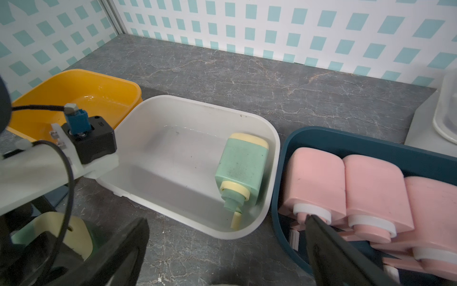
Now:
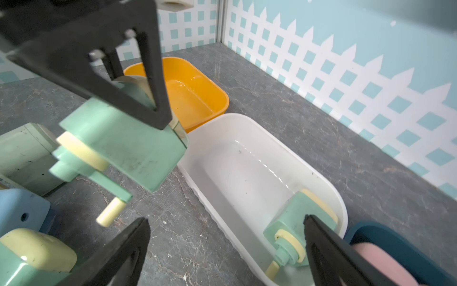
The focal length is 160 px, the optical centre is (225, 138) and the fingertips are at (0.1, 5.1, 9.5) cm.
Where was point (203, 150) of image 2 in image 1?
[137, 151]
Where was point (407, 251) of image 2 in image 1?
[332, 137]
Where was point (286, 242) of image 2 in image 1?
[229, 190]
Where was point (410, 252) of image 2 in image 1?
[334, 136]
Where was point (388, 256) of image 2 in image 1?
[316, 150]
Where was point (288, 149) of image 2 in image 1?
[214, 106]
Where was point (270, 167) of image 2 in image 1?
[208, 131]
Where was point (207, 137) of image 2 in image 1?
[136, 136]
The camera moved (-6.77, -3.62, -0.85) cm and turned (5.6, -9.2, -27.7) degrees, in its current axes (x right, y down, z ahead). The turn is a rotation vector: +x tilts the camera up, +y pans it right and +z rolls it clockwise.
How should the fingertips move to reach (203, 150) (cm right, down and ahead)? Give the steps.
Same point in image 1: (137, 151)
Lens distortion: small
Without the rotation = (137, 151) rotated by (-5.6, 9.2, 27.7) degrees = (167, 131)
Parallax in x = 167 - 203 = -36 px
Pixels from centre = 167 - 225 = -58 px
Depth = (focal length × move right - pixels from centre × move ahead) / parallax = (160 × (-6.77) - (-58) × (-0.85)) / (-36) = (-1083.2 - 49.3) / (-36) = -1132.5 / (-36) = 31.5 cm
Right of the camera ≈ -4.2 cm
Down from the camera ≈ 2.1 cm
From the fingertips = (right, down, depth) - fingertips = (-4.2, 2.1, 31.5) - (0.1, 5.1, 9.5) = (-4.3, -3.0, 22.0) cm
Is that point where the fingertips would close? no
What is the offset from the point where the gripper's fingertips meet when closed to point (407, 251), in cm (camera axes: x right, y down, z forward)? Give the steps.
Same point in image 1: (332, 137)
Lens distortion: small
Without the rotation = (332, 137) rotated by (-5.6, 9.2, 27.7) degrees = (358, 217)
Parallax in x = 358 - 407 = -49 px
Pixels from centre = 358 - 225 = 133 px
Depth = (focal length × move right - pixels from centre × move ahead) / parallax = (160 × (-6.77) - 133 × (-0.85)) / (-49) = (-1083.2 - (-113.05)) / (-49) = -970.15 / (-49) = 19.8 cm
Right of the camera ≈ 22.6 cm
Down from the camera ≈ 13.1 cm
From the fingertips = (right, down, depth) - fingertips = (22.6, 13.1, 19.8) - (0.1, 5.1, 9.5) = (22.5, 8.0, 10.3) cm
Is that point where the fingertips would close? no
